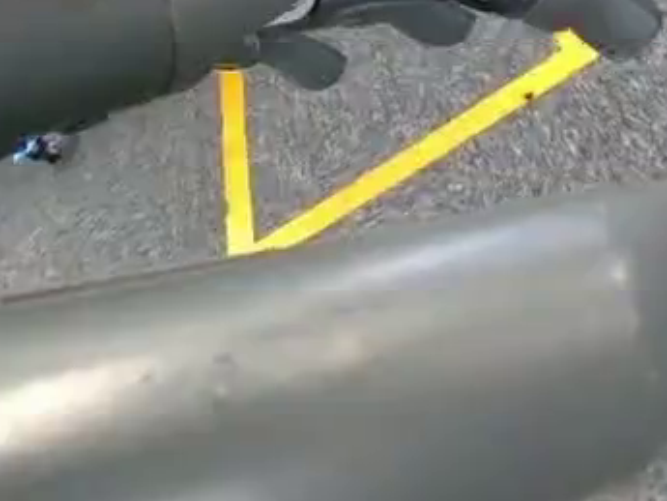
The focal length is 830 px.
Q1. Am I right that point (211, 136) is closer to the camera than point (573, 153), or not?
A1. Nope.

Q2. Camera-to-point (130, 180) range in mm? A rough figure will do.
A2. I'd estimate 1132 millimetres.

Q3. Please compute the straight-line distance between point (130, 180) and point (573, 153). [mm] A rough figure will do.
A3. About 620 millimetres.

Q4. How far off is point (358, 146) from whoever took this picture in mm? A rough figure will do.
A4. The depth is 916 millimetres.

